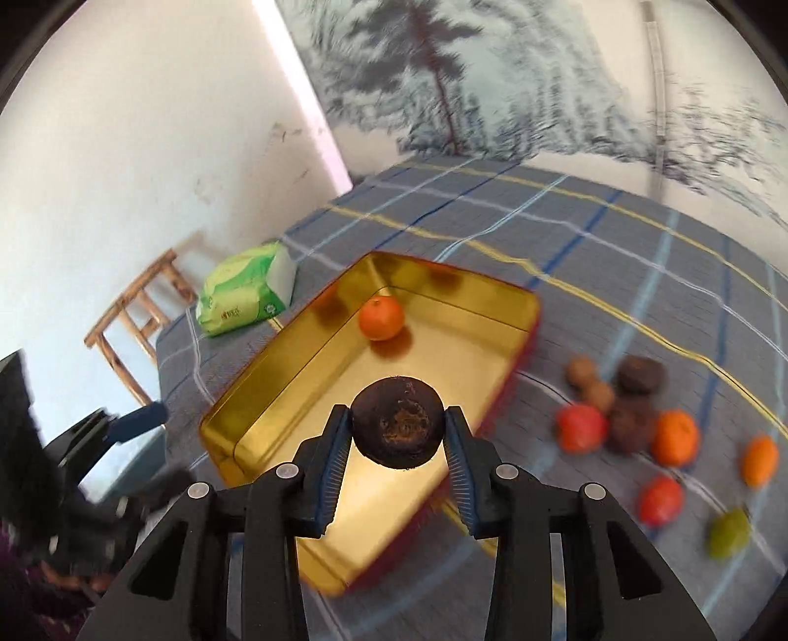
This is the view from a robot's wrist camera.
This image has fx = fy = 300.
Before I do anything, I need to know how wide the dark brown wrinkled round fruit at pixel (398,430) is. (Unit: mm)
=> 35 mm
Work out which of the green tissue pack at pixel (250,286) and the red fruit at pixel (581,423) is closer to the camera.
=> The red fruit
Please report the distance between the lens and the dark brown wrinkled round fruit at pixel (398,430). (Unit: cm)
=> 10.6 cm
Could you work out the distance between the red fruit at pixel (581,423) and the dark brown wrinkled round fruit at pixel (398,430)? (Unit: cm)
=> 12.1 cm
